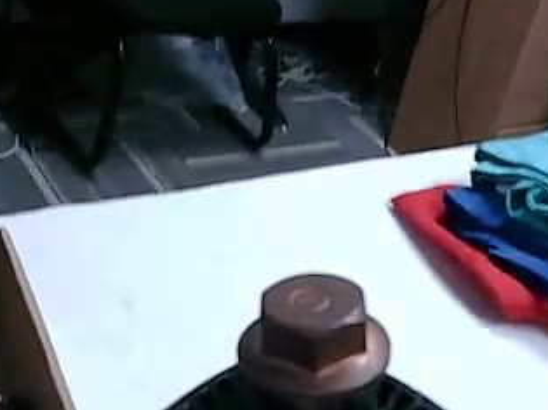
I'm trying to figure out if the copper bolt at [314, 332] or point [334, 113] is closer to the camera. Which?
Should be the copper bolt at [314, 332].
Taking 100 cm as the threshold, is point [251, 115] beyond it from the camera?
Yes
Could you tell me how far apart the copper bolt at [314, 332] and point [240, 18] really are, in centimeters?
About 176.2 cm.
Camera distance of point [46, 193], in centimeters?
About 181.0 cm from the camera.
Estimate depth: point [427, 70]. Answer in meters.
That's 2.219 m.
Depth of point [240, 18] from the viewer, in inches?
The camera is 71.7 in from point [240, 18].
